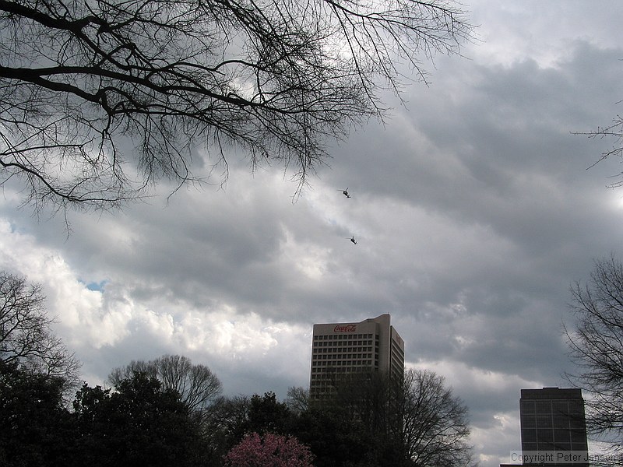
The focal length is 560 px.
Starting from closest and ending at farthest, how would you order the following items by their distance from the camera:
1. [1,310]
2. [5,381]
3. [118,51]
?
[118,51] → [5,381] → [1,310]

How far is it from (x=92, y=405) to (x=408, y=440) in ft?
66.8

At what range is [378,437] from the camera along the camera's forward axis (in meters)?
25.0

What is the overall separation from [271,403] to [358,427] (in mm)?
3918

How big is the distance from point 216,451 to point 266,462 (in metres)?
4.20

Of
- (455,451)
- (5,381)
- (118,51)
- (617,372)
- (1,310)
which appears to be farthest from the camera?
(455,451)

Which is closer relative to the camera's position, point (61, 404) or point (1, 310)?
point (61, 404)

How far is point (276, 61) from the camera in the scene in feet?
11.9

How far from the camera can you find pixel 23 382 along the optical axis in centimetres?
1694

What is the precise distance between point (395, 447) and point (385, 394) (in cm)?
1086

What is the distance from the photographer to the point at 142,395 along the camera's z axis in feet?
59.4

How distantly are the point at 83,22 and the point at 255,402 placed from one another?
2147cm

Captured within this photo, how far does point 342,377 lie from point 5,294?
25.9m

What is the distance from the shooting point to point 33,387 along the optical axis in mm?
16953

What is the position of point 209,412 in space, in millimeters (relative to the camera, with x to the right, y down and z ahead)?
(-7697, 13433, 41969)

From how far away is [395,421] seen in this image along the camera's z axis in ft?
109

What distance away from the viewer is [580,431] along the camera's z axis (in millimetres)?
14688

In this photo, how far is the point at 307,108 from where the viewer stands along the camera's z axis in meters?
3.85

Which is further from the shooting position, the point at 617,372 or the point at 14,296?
the point at 14,296

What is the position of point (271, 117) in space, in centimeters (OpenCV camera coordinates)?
(-29, -83, 398)

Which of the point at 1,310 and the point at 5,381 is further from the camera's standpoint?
the point at 1,310

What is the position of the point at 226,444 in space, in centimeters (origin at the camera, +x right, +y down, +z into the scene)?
(-362, 895, 2373)

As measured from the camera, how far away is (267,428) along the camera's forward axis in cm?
2203
